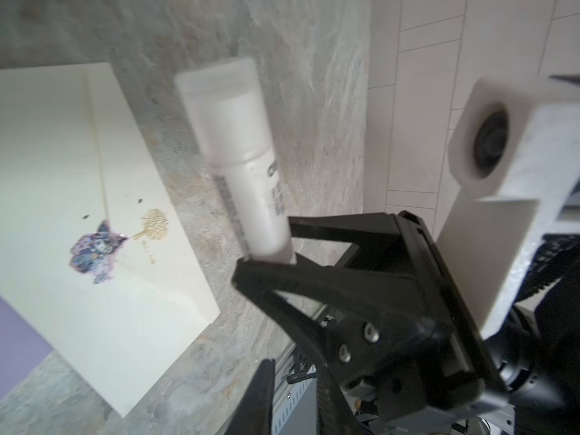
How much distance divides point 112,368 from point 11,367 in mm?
57

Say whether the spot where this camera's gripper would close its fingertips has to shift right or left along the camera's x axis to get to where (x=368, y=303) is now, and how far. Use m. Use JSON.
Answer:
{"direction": "right", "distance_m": 0.030}

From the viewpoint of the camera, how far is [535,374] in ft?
0.393

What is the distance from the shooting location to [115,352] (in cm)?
18.2

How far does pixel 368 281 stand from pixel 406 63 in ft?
2.088

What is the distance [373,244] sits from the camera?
0.129 meters

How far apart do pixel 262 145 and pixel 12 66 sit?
15.3cm

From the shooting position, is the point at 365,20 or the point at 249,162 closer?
the point at 249,162

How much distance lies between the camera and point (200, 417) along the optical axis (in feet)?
0.857

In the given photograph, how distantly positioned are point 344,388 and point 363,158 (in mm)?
548

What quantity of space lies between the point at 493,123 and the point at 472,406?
0.090 m

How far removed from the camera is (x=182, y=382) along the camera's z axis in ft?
0.781

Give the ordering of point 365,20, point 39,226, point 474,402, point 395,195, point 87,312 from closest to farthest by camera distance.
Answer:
point 474,402
point 39,226
point 87,312
point 365,20
point 395,195

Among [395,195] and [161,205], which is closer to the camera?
[161,205]

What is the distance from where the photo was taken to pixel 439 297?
10.2 centimetres

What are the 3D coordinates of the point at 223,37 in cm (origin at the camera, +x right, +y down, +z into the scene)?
(-6.3, -15.8, 23.9)

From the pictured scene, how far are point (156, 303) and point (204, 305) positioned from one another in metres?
0.052

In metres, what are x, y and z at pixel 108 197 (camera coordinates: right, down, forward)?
(-0.126, -0.013, 0.172)

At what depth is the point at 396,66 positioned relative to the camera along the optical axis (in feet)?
1.922

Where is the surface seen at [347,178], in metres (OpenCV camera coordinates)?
(0.126, -0.076, 0.533)

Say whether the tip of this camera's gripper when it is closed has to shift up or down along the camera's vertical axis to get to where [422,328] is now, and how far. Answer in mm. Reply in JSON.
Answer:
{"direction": "up", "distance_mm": 17}

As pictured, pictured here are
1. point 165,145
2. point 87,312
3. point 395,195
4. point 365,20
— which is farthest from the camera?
point 395,195

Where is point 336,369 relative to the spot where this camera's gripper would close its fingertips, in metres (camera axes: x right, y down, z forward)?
(0.022, 0.014, 0.023)

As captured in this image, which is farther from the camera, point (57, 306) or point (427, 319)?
point (57, 306)

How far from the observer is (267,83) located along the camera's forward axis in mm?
295

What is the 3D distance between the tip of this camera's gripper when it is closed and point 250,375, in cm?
28.3

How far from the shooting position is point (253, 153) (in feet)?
0.270
